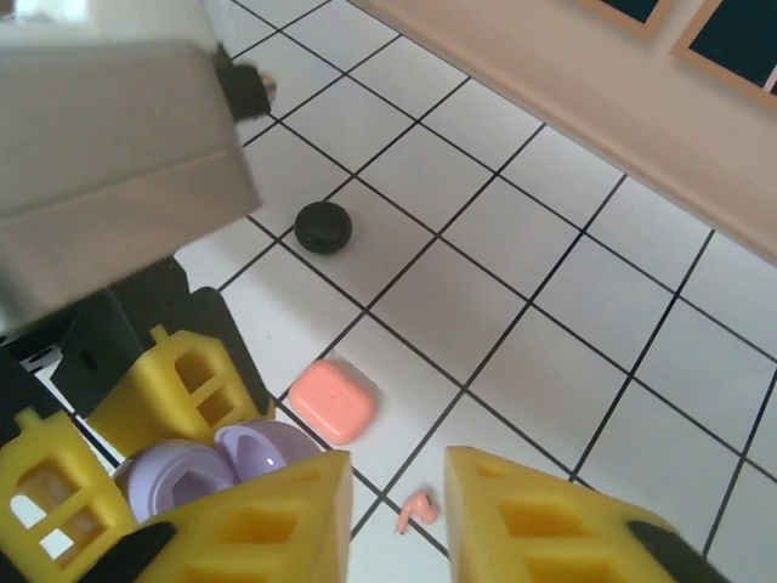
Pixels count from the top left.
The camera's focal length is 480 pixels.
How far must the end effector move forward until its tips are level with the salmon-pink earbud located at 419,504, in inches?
6.1 in
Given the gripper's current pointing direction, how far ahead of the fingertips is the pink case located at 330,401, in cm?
19.9 cm
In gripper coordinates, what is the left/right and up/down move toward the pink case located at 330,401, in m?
left: 0.043 m, down: 0.143 m
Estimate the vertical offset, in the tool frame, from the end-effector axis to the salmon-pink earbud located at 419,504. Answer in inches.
down: 7.6 in
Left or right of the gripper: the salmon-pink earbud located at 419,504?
right
